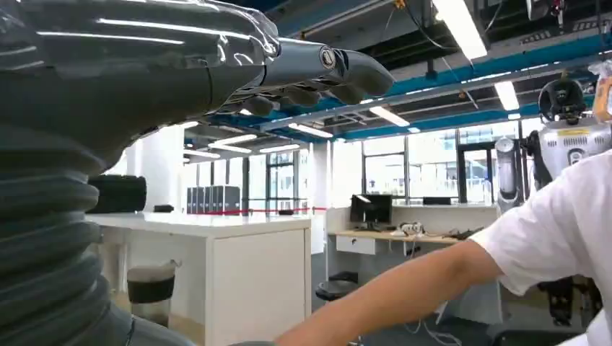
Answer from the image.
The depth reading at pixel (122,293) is 0.937 m.
